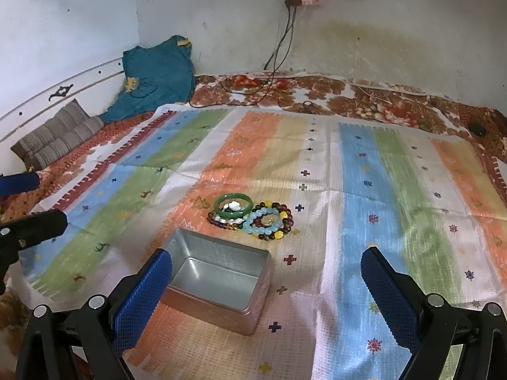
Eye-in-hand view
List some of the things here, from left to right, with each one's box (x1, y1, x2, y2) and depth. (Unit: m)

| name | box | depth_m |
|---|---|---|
| silver metal tin | [161, 228, 272, 335] | 0.311 |
| brown bead bracelet | [250, 201, 294, 241] | 0.404 |

